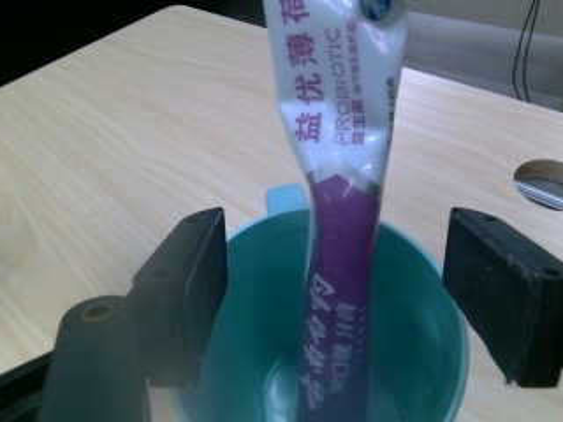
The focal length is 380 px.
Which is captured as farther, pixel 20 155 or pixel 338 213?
pixel 20 155

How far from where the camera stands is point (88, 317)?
65 mm

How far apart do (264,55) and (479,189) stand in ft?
0.931

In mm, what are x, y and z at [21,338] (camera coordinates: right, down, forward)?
(-158, 78, 241)

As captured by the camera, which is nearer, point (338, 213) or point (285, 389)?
point (338, 213)

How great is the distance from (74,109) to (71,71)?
0.097 m

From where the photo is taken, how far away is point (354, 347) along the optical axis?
0.117 meters

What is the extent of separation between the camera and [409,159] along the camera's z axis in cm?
29.2

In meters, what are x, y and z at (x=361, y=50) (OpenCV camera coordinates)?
(0.019, -0.038, 0.089)

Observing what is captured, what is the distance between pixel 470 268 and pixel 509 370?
0.022 meters

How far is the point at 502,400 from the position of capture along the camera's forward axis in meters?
0.177

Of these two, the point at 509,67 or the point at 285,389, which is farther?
the point at 509,67

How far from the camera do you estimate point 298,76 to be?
0.331ft

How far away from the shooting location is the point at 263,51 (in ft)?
1.441

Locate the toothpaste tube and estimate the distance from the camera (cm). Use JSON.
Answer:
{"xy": [342, 174], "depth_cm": 9.9}

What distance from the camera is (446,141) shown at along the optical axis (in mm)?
298

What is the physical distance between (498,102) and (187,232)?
327 mm

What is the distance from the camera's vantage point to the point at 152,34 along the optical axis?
519 millimetres
